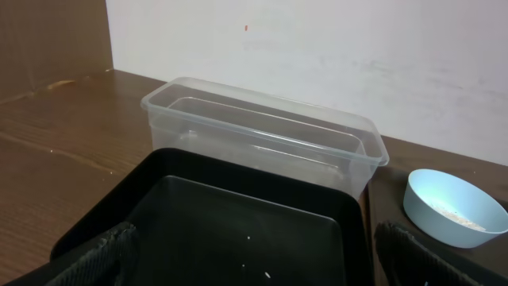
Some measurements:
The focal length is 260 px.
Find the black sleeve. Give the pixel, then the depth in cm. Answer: Not in this picture
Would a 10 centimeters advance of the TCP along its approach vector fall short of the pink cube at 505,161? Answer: Not visible
Depth estimate for the bowl, please. Answer: 38.4 centimeters
